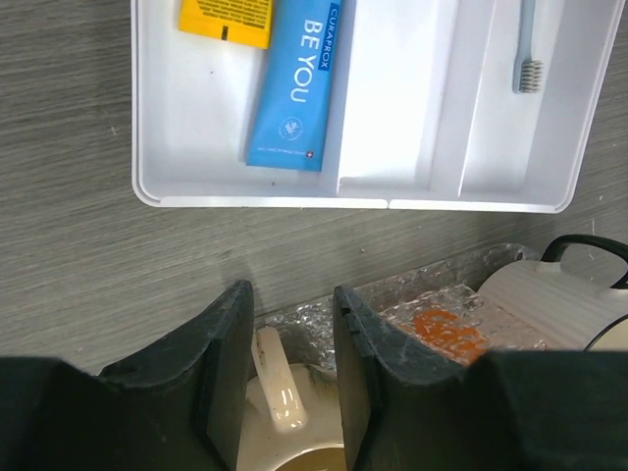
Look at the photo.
Where is the white mug @ 585,314 left-right relative to the gripper fingers, and how far (cm)? Number only. Count right as positive.
+17.2
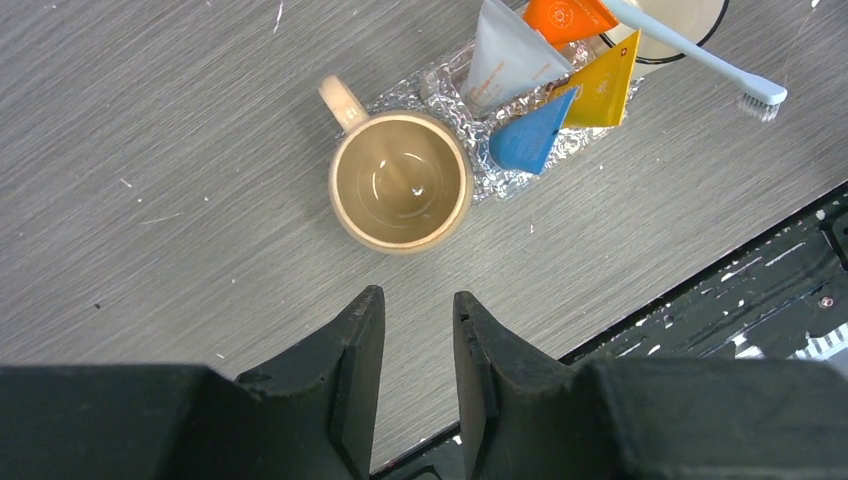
Where is the mug @ 401,177 left-right relative to the gripper fingers, and how far (cm)? Number only. Count right as positive.
-1.6
